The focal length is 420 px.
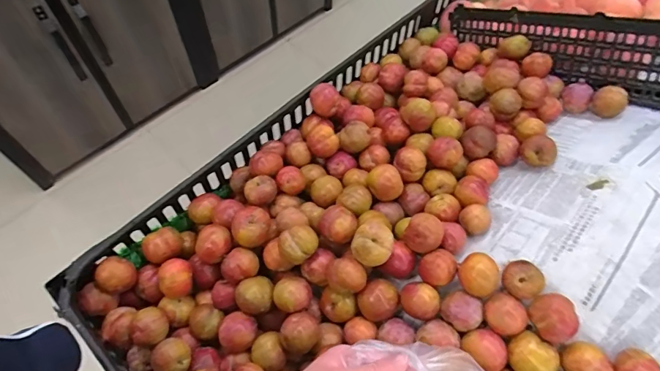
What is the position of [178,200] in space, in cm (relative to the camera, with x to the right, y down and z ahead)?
(-20.4, 2.0, 56.2)

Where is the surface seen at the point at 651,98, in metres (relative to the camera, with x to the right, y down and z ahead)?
(0.462, -0.126, 0.601)

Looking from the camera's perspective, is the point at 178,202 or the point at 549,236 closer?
the point at 549,236

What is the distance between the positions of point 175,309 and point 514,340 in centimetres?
39.2

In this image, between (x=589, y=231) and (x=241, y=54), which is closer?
(x=589, y=231)

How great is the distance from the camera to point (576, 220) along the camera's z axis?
19.72 inches

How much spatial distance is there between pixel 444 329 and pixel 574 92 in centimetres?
42.0

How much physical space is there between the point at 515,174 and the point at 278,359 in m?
0.40

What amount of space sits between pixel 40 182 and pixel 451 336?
67.51 inches

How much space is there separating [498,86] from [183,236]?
0.51 m

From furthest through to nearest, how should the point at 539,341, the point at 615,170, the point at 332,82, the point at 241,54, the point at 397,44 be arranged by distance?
the point at 241,54 → the point at 397,44 → the point at 332,82 → the point at 615,170 → the point at 539,341

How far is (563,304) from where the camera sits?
42.8cm

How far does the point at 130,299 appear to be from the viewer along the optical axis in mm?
557

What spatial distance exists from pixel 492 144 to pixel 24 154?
149.6 centimetres

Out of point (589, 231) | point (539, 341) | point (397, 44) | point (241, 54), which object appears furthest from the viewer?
point (241, 54)

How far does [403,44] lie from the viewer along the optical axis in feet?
2.59

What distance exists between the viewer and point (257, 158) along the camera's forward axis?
0.59 meters

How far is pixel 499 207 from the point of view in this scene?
55.3 centimetres

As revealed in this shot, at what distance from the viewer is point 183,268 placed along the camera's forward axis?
0.51 m

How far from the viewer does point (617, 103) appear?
1.964 feet

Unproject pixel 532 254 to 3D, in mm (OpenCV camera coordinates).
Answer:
(236, 81, 488)

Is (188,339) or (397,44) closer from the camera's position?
(188,339)

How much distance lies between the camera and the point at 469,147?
580 millimetres
